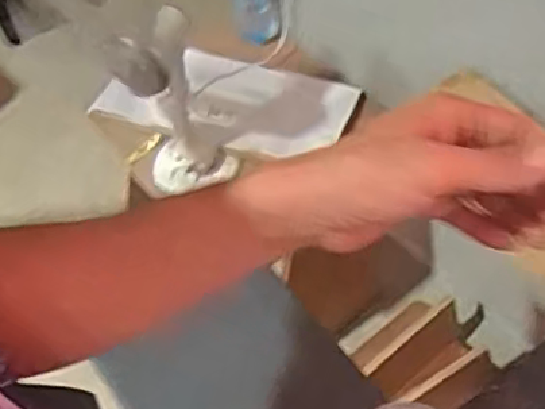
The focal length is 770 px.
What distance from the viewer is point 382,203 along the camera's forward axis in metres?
0.374

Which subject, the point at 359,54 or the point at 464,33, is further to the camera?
the point at 359,54

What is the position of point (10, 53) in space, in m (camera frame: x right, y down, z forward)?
(-0.702, -0.406, 2.082)

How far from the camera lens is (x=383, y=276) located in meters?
1.554

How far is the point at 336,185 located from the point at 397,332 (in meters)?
1.178

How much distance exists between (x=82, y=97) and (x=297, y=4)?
820mm

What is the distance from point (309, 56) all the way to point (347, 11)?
0.143m

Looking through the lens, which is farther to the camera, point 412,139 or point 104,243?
point 104,243

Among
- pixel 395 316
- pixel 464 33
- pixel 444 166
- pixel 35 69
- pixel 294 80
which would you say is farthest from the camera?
pixel 35 69

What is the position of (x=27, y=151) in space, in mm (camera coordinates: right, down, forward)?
(-662, -143, 2112)

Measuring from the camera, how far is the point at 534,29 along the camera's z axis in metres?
1.123

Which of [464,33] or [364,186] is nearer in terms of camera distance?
[364,186]

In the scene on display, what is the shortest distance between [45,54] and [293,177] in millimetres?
1807

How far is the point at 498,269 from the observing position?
1.506m

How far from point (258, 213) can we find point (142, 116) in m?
1.025

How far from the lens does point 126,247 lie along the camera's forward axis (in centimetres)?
41.9

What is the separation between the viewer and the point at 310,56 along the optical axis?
4.853 ft

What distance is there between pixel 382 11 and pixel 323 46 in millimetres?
170

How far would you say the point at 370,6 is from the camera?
1.322 m

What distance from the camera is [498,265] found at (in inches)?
59.23

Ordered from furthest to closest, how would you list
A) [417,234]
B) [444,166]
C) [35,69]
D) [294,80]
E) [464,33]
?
1. [35,69]
2. [417,234]
3. [294,80]
4. [464,33]
5. [444,166]

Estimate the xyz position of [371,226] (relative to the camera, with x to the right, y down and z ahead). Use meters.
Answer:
(0.050, 0.011, 0.386)

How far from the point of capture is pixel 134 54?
41.05 inches
